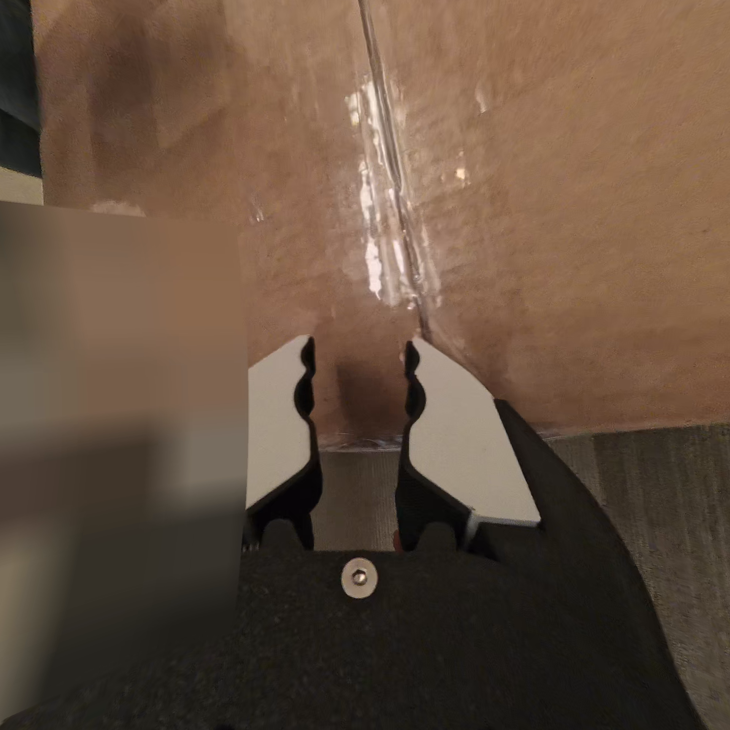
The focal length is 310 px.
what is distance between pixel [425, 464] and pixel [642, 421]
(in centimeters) roughly 10 cm
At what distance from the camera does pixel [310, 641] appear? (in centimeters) roughly 4 cm
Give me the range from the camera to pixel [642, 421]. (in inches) roughly 5 in
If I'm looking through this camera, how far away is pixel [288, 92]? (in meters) roughly 0.16 m
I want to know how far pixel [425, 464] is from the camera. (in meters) roughly 0.07 m
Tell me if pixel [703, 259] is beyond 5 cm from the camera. yes
